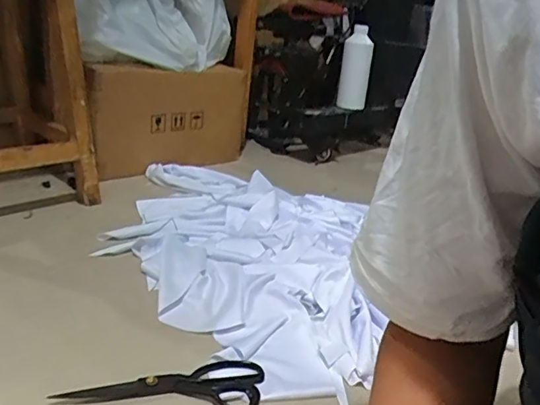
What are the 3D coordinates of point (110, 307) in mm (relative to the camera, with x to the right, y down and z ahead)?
(-218, 144, 709)

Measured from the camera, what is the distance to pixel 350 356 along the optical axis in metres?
0.65

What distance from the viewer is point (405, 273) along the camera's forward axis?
1.125ft

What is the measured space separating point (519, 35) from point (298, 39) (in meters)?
1.25

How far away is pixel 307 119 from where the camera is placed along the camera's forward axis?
4.554ft

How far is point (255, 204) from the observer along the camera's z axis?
0.92 meters

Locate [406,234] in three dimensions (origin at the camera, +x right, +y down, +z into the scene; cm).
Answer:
(8.8, 2.1, 33.5)

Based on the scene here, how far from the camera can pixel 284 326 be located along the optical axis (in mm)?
696

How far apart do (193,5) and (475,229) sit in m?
1.07

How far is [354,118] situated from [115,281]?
942mm

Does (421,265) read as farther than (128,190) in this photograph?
No

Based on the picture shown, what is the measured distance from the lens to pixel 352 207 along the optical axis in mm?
1072

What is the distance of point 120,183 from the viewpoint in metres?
1.12

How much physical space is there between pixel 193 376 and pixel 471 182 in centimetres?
42.5

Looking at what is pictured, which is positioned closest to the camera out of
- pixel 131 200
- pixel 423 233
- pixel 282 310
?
pixel 423 233

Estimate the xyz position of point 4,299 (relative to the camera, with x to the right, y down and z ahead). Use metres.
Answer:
(-0.349, 0.128, 0.683)

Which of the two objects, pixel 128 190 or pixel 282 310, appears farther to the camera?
pixel 128 190

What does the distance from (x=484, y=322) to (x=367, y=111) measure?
4.078 feet

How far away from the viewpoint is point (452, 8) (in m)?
0.26

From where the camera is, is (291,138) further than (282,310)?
Yes

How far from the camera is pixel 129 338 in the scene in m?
0.66

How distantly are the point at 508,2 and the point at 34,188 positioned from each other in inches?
38.12

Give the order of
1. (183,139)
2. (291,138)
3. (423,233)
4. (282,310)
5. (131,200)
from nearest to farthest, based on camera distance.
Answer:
(423,233), (282,310), (131,200), (183,139), (291,138)
